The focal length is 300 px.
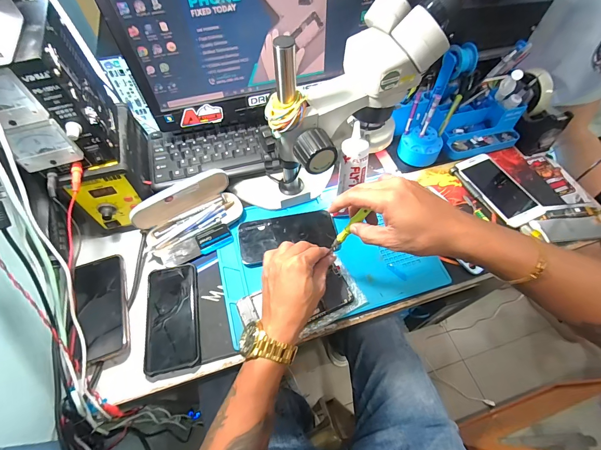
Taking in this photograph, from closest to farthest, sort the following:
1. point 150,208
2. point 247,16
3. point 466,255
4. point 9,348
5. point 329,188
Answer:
point 466,255 < point 9,348 < point 247,16 < point 150,208 < point 329,188

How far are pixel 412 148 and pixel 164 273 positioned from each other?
483mm

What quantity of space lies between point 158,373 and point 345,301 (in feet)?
0.878

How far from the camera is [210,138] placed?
1.798ft

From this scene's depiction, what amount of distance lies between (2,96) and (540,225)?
2.436 ft

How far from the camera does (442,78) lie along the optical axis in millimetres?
554

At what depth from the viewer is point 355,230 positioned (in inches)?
13.76

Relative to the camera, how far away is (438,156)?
59.4 centimetres

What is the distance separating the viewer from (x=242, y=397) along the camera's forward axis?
0.328 meters

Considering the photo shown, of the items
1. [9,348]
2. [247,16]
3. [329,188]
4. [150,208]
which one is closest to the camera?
[9,348]

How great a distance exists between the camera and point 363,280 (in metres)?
0.464

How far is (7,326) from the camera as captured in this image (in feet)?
1.129

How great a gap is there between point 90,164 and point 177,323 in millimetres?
248

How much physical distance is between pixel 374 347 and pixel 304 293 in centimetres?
28.5

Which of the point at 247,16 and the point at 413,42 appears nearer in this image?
the point at 413,42

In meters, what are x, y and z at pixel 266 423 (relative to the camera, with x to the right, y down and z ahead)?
(-0.037, 0.217, 0.329)

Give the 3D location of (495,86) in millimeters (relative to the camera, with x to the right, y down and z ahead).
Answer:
(362, -257, 556)

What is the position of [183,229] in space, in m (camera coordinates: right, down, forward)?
(-0.192, 0.007, 0.496)

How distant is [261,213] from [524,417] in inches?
41.29

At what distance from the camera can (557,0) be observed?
21.98 inches

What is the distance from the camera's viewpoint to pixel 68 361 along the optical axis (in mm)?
344

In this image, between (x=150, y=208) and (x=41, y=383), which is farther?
(x=150, y=208)

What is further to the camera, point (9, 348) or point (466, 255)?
point (9, 348)
